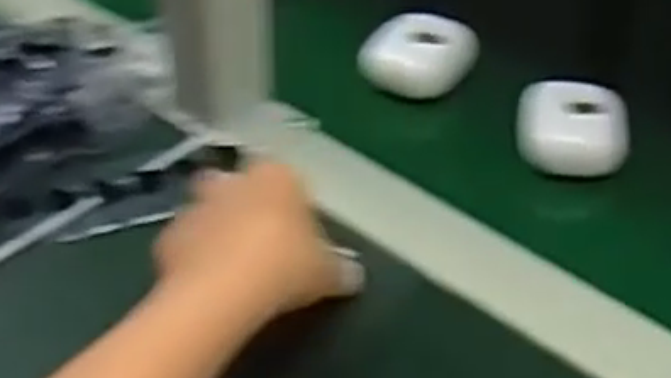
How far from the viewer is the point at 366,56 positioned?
622 mm

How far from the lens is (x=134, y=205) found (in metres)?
0.548

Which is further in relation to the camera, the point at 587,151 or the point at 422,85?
the point at 422,85

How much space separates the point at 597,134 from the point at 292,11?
0.205 meters

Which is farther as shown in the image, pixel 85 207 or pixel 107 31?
pixel 107 31

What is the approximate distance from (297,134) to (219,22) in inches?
2.72

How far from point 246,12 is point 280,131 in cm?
6.4

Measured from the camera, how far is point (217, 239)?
402 mm

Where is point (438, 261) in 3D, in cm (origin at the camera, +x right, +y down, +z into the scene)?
(4.5, 3.2, 50.6)

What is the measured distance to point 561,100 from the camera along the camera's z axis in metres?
0.570

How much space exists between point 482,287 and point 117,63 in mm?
223

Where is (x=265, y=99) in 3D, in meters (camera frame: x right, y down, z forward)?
(-0.036, -0.047, 0.594)

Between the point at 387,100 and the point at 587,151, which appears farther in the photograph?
the point at 387,100

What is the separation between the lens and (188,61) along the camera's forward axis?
564 mm

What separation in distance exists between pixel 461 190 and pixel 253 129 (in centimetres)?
12.6

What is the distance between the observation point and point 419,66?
0.613 m

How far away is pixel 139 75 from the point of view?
583mm

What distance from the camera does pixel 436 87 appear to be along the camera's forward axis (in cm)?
61.7

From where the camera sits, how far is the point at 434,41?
0.613 metres

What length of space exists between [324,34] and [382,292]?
211 mm

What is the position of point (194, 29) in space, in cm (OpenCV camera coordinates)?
(-6.8, -7.6, 54.7)
